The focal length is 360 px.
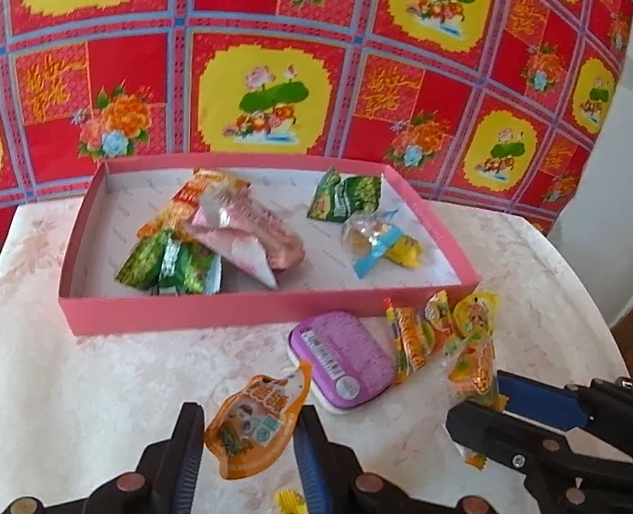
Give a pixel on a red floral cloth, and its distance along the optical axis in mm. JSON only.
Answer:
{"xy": [260, 37], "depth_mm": 255}

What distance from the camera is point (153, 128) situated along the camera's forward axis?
27.5 cm

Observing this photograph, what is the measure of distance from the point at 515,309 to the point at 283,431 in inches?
11.10

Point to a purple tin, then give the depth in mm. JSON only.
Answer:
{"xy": [339, 358], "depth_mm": 187}

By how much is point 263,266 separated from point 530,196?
0.459m

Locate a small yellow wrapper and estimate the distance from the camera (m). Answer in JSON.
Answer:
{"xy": [295, 512], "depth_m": 0.115}

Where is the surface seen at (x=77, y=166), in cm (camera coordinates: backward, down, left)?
(-26.6, -9.2, 20.8)

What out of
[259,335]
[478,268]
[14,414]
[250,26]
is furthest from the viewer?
[478,268]

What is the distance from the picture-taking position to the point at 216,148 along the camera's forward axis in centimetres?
30.8

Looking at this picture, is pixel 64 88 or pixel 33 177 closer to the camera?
pixel 64 88

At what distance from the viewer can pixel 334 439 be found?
0.553 feet

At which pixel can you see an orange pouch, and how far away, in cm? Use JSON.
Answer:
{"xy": [254, 428], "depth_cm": 10.1}

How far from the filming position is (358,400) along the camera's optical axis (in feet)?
0.565

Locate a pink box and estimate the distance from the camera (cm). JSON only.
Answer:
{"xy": [200, 312], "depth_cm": 18.9}

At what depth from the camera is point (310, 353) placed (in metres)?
0.187

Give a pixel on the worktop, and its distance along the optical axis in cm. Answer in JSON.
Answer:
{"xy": [118, 389], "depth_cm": 15.6}

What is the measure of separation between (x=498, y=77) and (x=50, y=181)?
47.2 cm

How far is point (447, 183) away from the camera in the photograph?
1.367 feet

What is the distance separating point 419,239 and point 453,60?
0.631 feet

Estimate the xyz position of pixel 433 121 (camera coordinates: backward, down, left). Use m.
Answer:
(-0.354, -0.148, -0.130)

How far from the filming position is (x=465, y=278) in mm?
267

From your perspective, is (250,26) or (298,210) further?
(298,210)

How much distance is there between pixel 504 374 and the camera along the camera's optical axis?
15.6 centimetres
